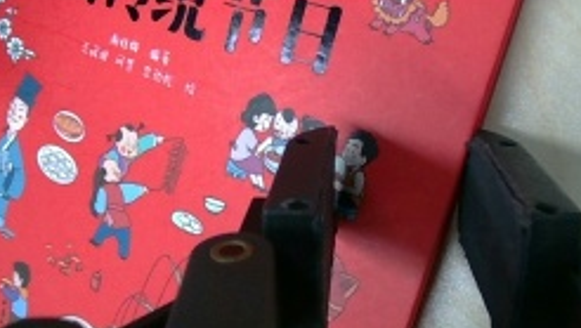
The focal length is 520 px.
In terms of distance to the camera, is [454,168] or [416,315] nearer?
[454,168]

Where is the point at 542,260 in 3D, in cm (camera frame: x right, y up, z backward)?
(3.3, -1.3, -6.5)

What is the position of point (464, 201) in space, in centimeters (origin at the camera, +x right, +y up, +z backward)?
(3.0, -0.7, -8.8)

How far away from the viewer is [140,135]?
143 millimetres

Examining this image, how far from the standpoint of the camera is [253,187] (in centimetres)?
11.0

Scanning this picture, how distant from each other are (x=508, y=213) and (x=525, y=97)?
40mm

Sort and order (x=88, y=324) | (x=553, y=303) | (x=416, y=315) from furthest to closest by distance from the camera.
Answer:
(x=88, y=324), (x=416, y=315), (x=553, y=303)

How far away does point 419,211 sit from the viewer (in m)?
0.092

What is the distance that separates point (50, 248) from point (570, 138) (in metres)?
0.145

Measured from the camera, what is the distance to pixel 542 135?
0.100 meters

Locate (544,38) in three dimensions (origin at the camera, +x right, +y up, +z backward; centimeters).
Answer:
(5.2, 2.5, -9.8)

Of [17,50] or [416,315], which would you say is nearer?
[416,315]

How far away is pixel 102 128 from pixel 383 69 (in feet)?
0.293

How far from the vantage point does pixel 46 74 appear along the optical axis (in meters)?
0.159

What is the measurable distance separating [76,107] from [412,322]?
0.359 feet

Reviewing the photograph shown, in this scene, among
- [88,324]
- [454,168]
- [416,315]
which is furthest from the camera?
[88,324]

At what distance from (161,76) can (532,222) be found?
0.335 feet

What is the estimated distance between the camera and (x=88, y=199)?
15.3 cm

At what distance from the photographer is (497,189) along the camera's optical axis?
72 mm

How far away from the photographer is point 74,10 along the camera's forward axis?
0.498 feet

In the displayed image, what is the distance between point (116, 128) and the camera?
0.481 feet

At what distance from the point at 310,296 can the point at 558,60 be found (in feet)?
0.224

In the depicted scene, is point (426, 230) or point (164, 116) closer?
point (426, 230)
